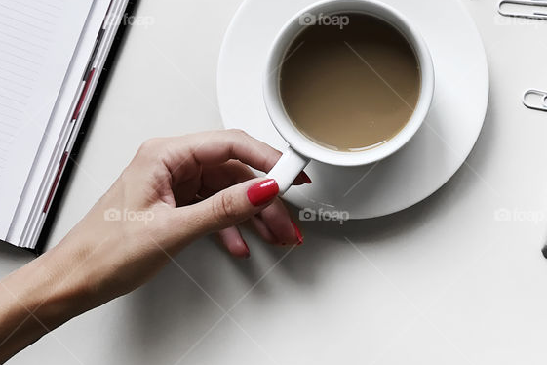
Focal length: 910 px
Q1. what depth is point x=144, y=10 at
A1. 524 mm

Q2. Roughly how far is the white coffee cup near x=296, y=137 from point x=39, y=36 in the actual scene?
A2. 172 mm

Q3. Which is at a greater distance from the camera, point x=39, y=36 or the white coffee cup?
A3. Point x=39, y=36

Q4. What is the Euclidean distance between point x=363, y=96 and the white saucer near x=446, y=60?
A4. 49 mm

